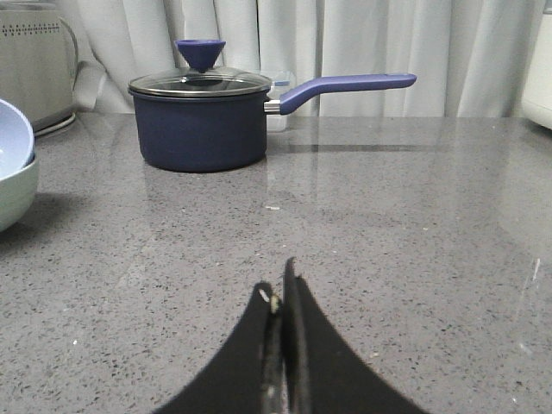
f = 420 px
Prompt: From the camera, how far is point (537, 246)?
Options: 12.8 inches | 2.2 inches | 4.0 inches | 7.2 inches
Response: 12.8 inches

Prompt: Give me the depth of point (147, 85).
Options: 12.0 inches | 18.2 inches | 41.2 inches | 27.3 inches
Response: 18.2 inches

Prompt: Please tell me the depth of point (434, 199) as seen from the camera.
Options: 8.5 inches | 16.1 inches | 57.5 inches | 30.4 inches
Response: 16.1 inches

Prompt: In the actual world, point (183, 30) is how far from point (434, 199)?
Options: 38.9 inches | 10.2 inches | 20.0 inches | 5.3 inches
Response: 20.0 inches

